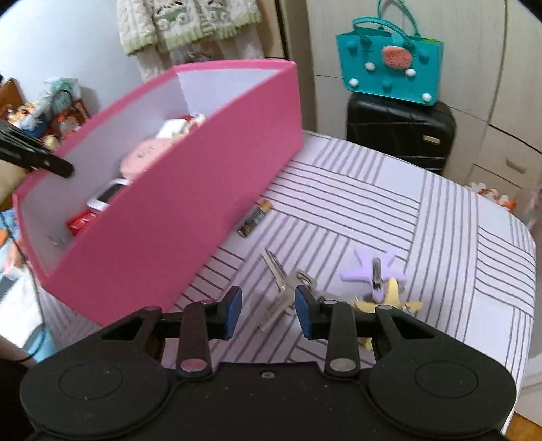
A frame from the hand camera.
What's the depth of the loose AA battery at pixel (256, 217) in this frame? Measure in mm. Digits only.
239
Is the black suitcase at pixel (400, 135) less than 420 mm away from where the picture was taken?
no
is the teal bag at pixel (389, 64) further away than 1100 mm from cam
no
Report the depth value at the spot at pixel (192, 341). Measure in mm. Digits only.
67
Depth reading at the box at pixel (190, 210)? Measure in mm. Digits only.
178
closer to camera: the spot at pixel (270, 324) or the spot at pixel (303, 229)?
spot at pixel (270, 324)
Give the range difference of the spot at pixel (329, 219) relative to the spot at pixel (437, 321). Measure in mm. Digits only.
73
